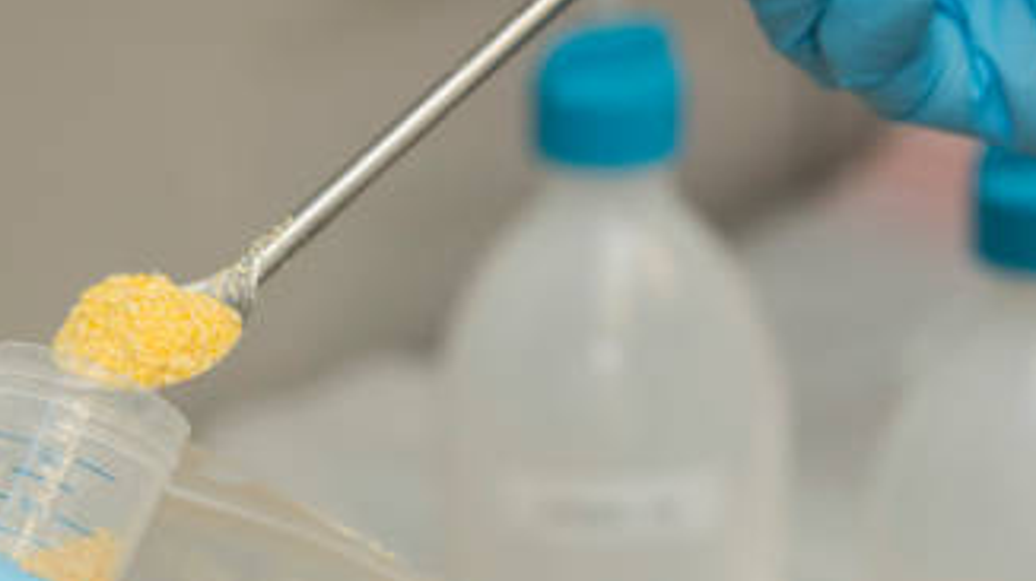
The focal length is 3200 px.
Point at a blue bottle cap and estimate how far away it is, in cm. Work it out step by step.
Pixel: (608, 100)
Endpoints: (554, 163), (665, 33)
Size in the image = √((665 − 554)² + (163 − 33)²) = 171 px
True size ≈ 3.9 cm
Distance = focal length × true size ÷ size in the image = 3200 × 3.9 ÷ 171 = 73.0 cm
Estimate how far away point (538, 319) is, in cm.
77.1
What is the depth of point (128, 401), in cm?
54.4
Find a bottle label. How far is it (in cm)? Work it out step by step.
Pixel: (614, 506)
Endpoints: (503, 509), (722, 506)
Size in the image = √((722 − 503)² + (509 − 506)²) = 219 px
True size ≈ 5.1 cm
Distance = focal length × true size ÷ size in the image = 3200 × 5.1 ÷ 219 = 74.5 cm
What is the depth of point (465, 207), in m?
0.963
